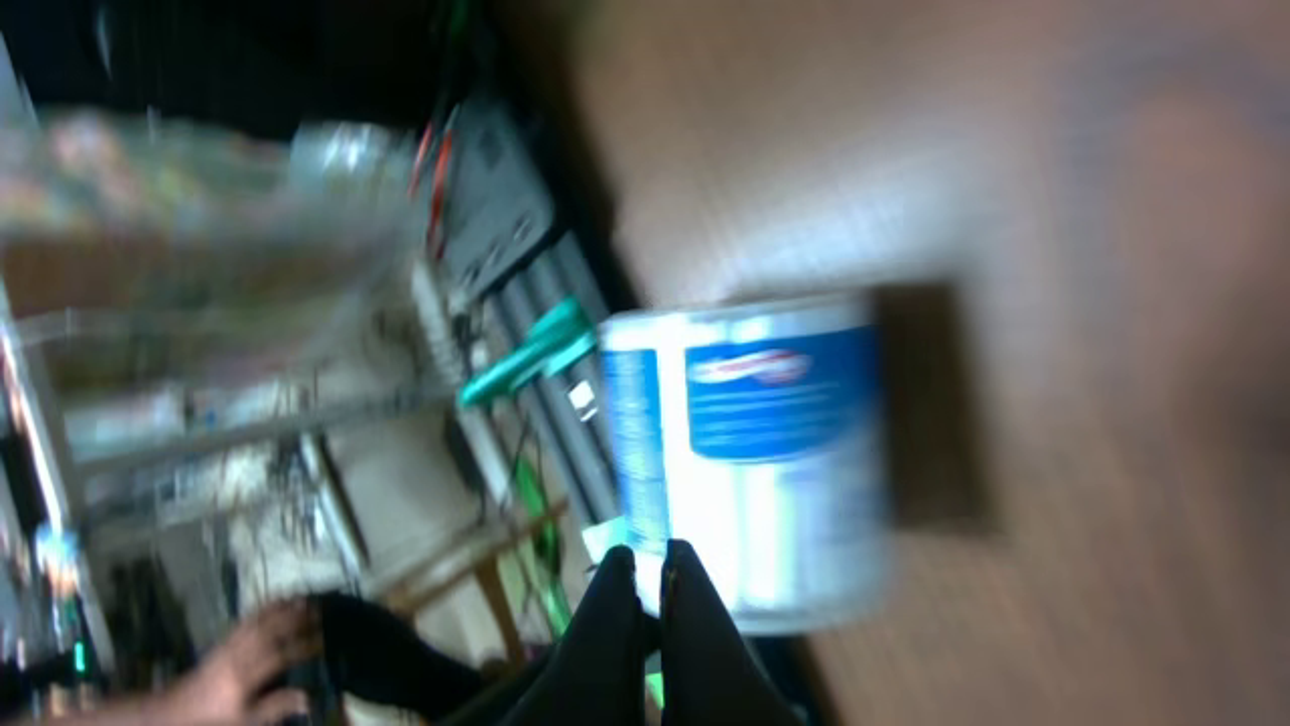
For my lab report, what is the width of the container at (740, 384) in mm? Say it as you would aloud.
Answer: seventy-two millimetres
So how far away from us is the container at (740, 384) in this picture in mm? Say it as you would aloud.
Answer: one hundred sixty-three millimetres
